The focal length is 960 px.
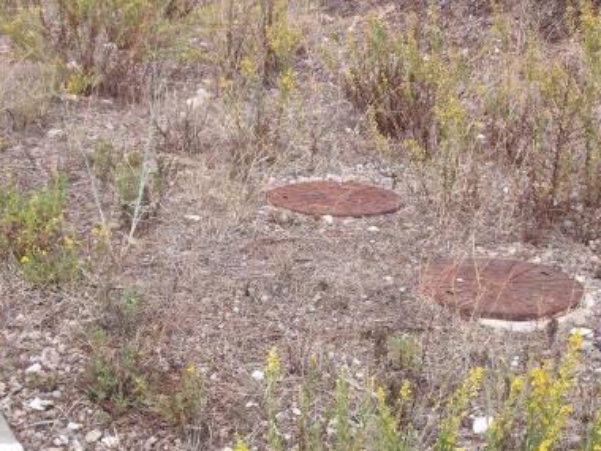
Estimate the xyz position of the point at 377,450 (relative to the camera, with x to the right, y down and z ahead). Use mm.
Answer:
(239, 700, 2970)

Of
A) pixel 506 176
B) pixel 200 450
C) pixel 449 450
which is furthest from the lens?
pixel 506 176

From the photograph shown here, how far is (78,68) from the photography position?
293 inches

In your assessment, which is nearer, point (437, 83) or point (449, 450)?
point (449, 450)

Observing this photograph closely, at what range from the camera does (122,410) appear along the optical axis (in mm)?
3679

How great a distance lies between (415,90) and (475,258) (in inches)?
75.3

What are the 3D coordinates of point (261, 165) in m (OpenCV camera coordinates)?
(-0.25, -0.38, 6.09)

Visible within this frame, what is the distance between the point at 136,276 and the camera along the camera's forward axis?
4.71m

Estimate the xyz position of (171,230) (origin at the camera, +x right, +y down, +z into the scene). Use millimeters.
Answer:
(-702, 27, 5230)

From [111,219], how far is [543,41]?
13.4 ft

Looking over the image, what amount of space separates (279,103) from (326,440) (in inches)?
128

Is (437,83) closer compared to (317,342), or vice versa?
(317,342)

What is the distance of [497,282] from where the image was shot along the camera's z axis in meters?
4.59

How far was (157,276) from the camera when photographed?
4.71 metres

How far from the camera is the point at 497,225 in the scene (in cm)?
532

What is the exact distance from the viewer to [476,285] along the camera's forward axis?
4.55 metres

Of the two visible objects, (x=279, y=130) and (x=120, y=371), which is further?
(x=279, y=130)

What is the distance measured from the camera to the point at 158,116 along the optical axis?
6812mm

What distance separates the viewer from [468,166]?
17.4 feet

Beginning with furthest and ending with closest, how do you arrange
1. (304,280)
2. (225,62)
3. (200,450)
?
(225,62), (304,280), (200,450)

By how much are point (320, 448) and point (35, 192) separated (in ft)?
9.86

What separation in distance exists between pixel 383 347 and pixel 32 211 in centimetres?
198

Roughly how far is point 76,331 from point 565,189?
9.01 feet
